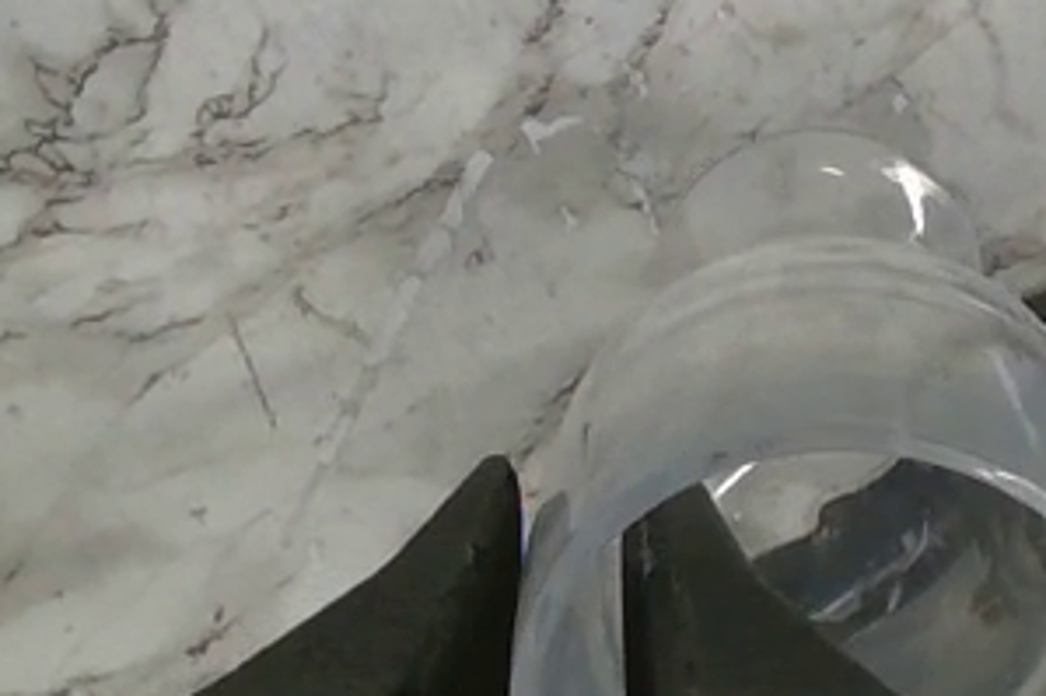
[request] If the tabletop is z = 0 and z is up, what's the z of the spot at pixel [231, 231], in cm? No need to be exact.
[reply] 0 centimeters
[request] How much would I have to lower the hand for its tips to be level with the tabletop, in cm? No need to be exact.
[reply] 20 centimeters
